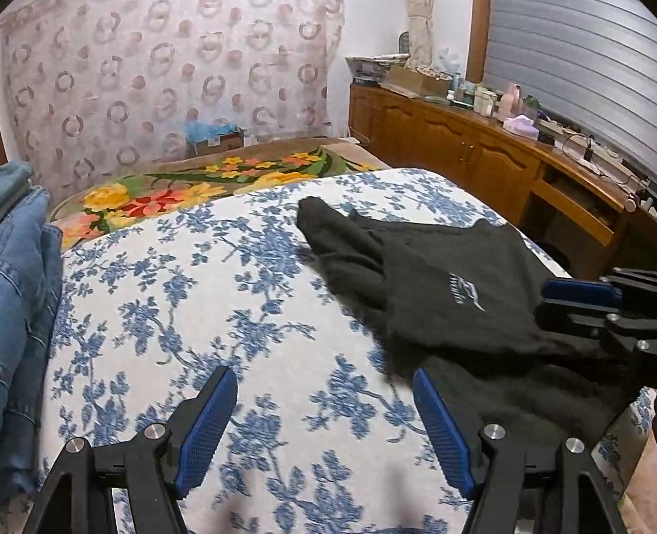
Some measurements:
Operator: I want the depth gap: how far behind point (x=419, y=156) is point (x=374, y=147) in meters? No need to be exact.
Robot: 0.3 meters.
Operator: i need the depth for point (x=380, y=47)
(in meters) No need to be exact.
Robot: 1.8 meters.
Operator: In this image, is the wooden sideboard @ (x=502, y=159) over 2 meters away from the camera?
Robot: Nope.
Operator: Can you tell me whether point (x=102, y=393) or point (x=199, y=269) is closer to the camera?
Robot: Point (x=102, y=393).
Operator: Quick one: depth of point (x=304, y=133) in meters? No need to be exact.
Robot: 2.0 meters.
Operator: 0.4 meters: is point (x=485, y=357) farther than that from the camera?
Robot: Nope.
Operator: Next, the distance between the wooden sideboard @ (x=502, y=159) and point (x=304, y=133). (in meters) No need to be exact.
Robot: 1.3 meters.
